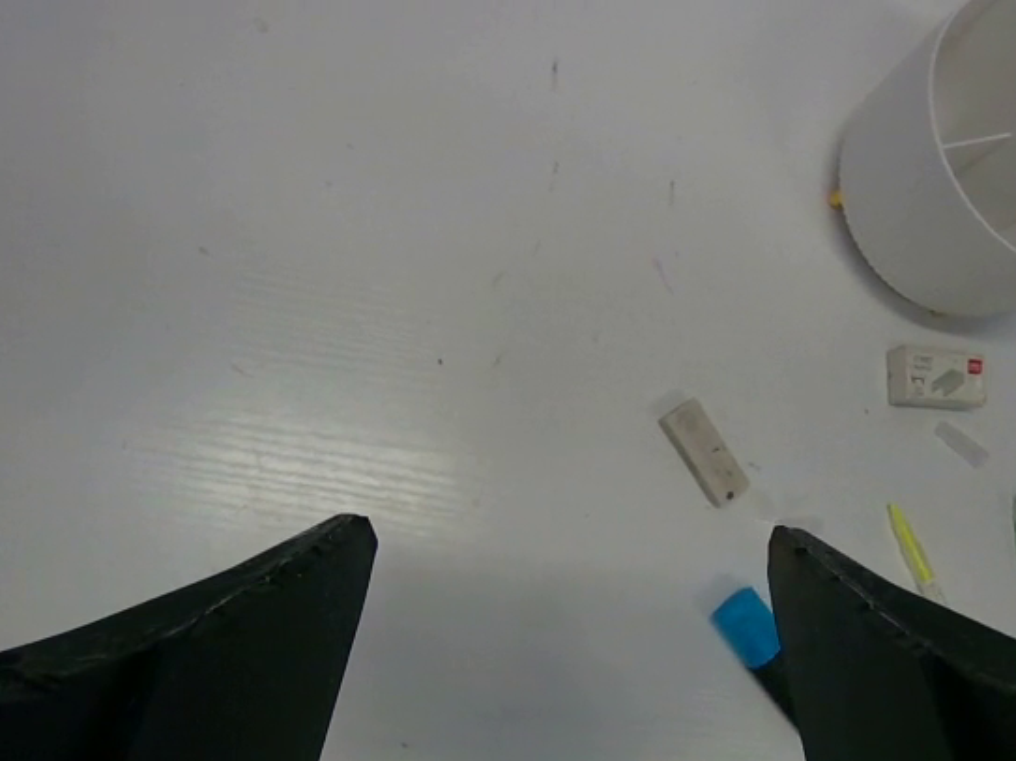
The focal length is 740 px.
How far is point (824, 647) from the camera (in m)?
0.111
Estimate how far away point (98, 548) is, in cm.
30.4
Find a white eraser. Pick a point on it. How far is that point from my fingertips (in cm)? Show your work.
Where the fingertips would meet: at (565, 538), depth ≈ 14.9 cm
White eraser: at (925, 378), depth ≈ 40.2 cm
Ahead = object depth − fingertip depth = 40.2 − 14.9 = 25.3 cm
Right of the fingertips ≈ 18.7 cm
Down from the fingertips ≈ -5.9 cm
Straight-line distance = √(ahead² + right² + down²) = √(25.3² + 18.7² + (-5.9)²) = 32.0 cm
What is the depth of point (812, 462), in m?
0.395
